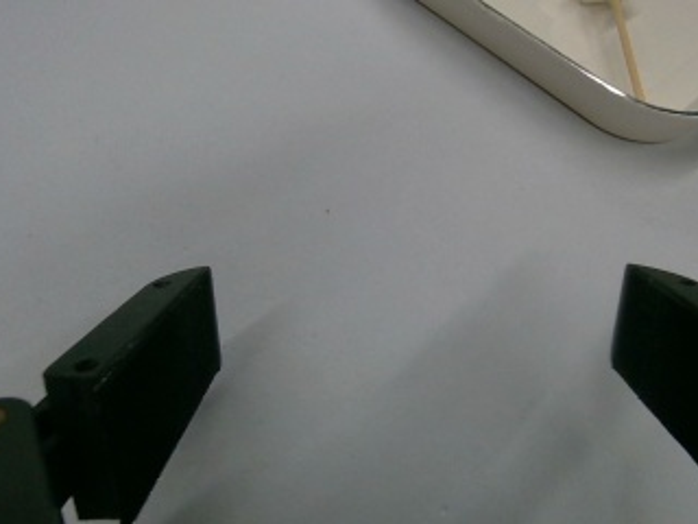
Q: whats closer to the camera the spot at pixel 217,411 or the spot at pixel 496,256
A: the spot at pixel 217,411
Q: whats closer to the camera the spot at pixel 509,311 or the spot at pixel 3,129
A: the spot at pixel 509,311
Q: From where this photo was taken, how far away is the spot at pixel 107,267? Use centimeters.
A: 12.2 cm
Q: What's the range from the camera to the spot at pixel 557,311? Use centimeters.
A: 12.1 cm
